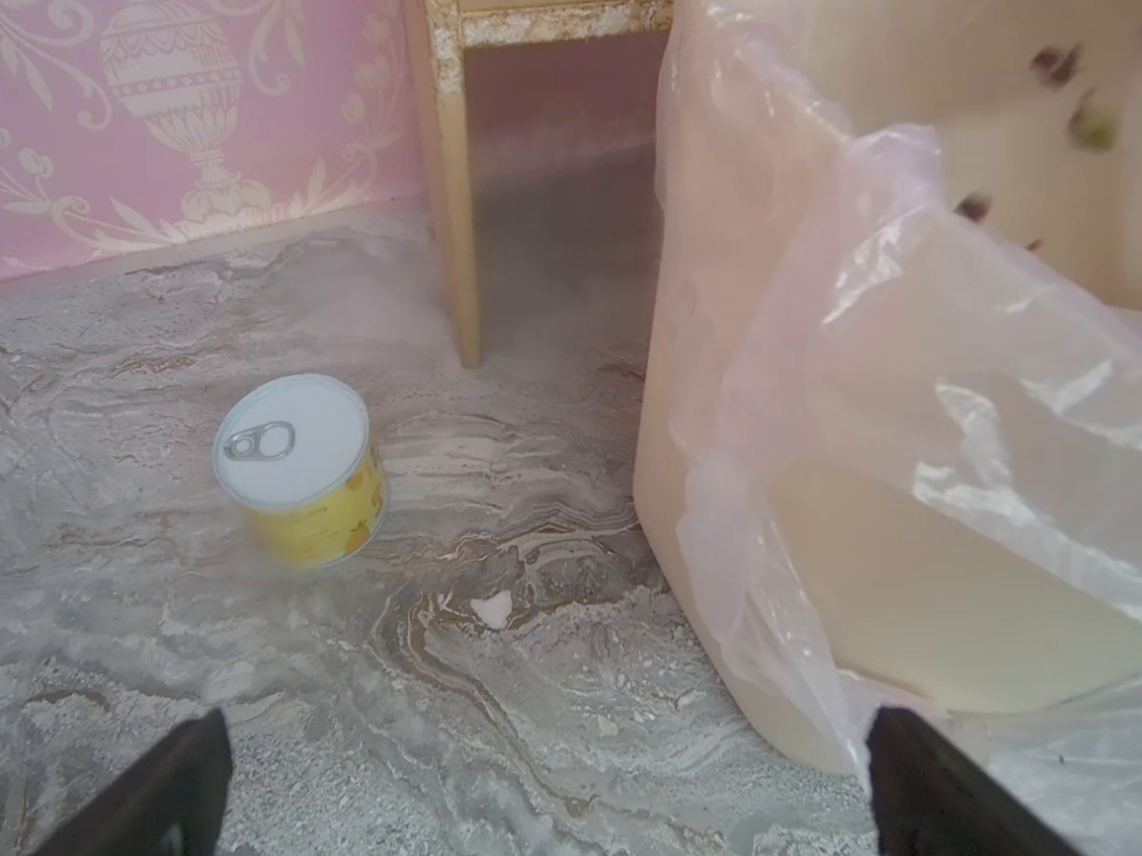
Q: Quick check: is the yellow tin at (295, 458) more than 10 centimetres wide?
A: No.
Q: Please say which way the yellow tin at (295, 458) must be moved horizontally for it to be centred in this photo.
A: Right.
